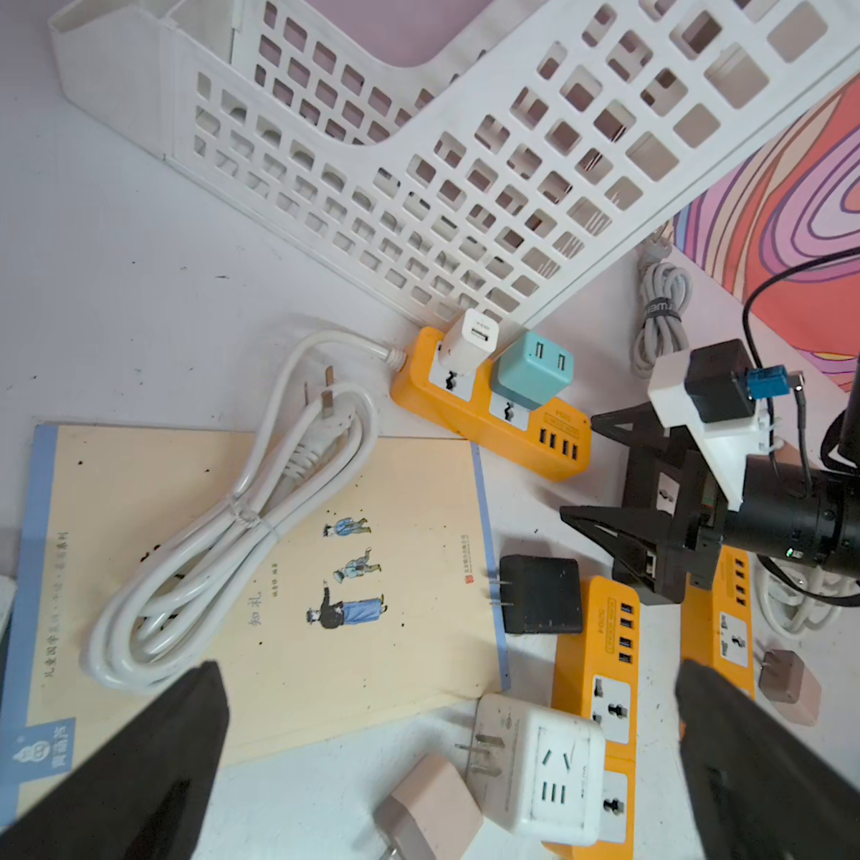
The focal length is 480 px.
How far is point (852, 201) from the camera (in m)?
0.541
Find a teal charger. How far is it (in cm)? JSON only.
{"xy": [531, 374], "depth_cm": 32.1}
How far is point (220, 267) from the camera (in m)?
0.311
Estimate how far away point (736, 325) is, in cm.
61.5
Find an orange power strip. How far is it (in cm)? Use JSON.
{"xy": [598, 655], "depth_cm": 32.7}
